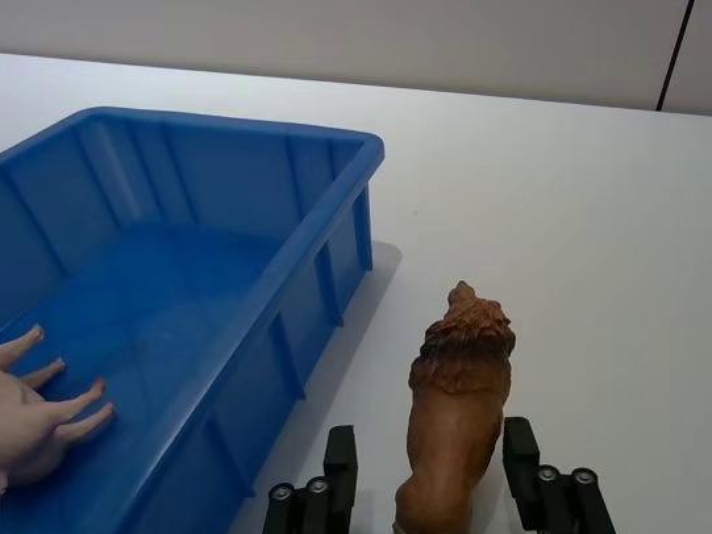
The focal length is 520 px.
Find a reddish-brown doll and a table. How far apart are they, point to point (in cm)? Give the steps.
Reddish-brown doll: at (457, 374), depth ≈ 16.4 cm
Table: at (628, 216), depth ≈ 33.7 cm
Gap in the image plane ≈ 15.0 cm
Depth gap = 33.7 − 16.4 = 17.3 cm
Distance = √(gap in the image plane² + depth gap²) = √(15.0² + 17.3²) = 22.9 cm
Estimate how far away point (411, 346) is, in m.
0.254
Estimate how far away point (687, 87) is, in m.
0.448
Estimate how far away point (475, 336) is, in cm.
16.5
